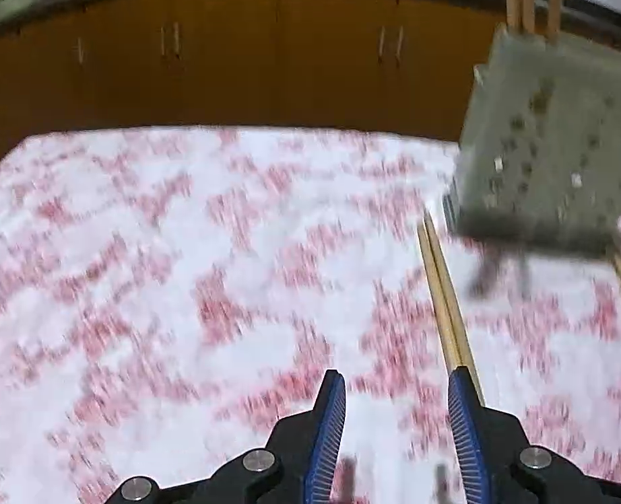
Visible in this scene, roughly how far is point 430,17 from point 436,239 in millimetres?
1208

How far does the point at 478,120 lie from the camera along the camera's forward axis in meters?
0.233

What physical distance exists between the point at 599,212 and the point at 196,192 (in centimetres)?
29.8

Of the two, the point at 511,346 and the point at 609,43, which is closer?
the point at 511,346

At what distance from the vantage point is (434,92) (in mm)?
1328

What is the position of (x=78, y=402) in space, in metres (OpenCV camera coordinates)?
(-0.118, 0.069, 0.172)

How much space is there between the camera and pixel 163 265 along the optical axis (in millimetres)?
246

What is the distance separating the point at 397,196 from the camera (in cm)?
30.9

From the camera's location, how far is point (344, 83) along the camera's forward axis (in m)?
1.348

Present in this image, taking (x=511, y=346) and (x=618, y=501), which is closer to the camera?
(x=618, y=501)

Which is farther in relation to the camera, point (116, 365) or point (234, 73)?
point (234, 73)

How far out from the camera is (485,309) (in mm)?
221

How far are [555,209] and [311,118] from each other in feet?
4.240

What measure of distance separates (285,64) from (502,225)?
4.104 feet

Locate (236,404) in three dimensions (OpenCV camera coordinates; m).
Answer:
(-0.036, 0.067, 0.177)

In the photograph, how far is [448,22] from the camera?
45.71 inches

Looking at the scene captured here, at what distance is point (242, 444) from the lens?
0.530 ft

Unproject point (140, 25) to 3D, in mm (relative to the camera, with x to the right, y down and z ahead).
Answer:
(-650, -799, 1247)

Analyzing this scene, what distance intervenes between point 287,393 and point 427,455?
6.8cm

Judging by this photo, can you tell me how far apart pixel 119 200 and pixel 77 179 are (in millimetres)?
72

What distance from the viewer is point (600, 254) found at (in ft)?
0.863

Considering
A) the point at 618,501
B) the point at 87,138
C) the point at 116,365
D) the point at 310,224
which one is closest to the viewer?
the point at 618,501

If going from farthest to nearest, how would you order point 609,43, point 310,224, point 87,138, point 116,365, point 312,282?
point 609,43 > point 87,138 > point 310,224 > point 312,282 > point 116,365
